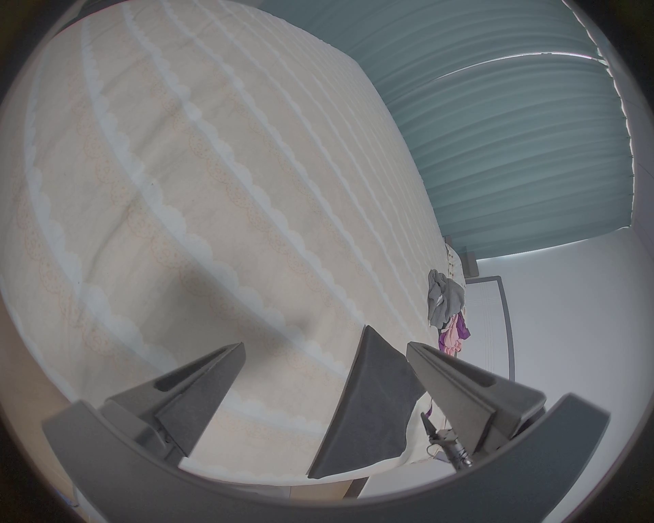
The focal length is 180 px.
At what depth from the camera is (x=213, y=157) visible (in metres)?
0.126

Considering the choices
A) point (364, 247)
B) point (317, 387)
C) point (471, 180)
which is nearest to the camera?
point (317, 387)

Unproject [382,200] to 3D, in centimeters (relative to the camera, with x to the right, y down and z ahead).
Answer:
(12.6, -14.0, 37.9)

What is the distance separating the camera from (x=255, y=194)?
156 mm

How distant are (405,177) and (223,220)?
71.2 cm

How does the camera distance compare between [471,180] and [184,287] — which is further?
[471,180]

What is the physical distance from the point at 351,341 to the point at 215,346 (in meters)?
0.167

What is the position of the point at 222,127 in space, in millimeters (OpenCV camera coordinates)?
(-101, -132, 132)

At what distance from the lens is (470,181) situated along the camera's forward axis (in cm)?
114.1

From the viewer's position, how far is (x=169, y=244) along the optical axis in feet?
0.322

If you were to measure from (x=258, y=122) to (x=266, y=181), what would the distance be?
0.081 m

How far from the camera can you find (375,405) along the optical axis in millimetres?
219

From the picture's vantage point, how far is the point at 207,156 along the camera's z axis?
0.400ft

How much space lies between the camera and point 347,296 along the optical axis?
232 mm

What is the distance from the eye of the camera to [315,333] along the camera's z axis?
0.184 metres

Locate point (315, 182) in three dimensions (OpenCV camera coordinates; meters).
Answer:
(-0.014, -0.104, 0.221)

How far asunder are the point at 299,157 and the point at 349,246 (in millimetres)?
138

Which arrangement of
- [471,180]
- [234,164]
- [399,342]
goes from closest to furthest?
[234,164], [399,342], [471,180]

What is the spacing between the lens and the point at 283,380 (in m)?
0.145

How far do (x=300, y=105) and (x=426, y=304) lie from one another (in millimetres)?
626

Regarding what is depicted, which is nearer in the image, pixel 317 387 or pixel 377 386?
pixel 317 387

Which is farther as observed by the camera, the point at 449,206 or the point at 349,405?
the point at 449,206

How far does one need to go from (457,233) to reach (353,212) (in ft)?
5.858
